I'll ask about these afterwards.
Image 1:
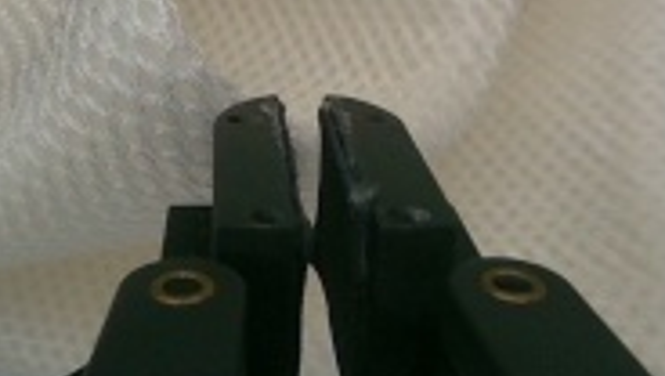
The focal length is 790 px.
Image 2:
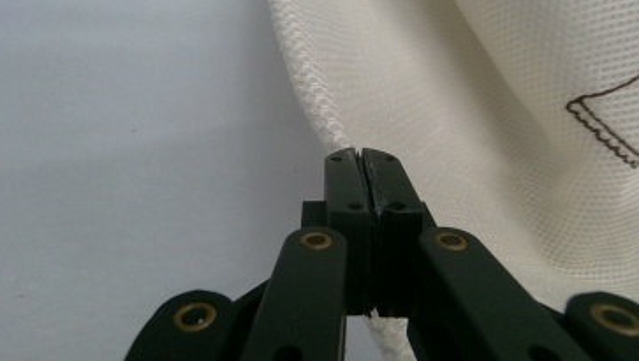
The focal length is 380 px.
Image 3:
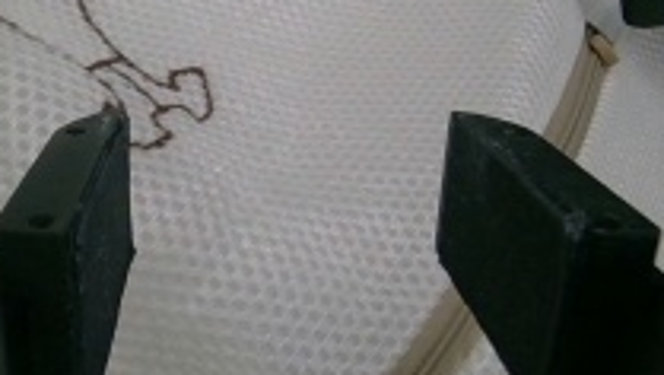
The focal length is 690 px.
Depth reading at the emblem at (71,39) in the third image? 7.4 in
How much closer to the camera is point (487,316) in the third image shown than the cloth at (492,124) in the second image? 3.8 in
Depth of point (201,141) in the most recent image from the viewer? 7.7 in
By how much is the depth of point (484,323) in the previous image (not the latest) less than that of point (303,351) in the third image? 4.8 in
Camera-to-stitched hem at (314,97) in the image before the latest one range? 5.1 in
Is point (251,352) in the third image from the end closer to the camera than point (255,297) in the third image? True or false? true
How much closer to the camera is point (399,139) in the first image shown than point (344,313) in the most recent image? 3.5 in
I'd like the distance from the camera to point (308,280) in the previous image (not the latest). 2.5 in
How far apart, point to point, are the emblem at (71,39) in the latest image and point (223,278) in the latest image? 3.2 in
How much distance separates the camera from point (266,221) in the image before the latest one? 6.6 in
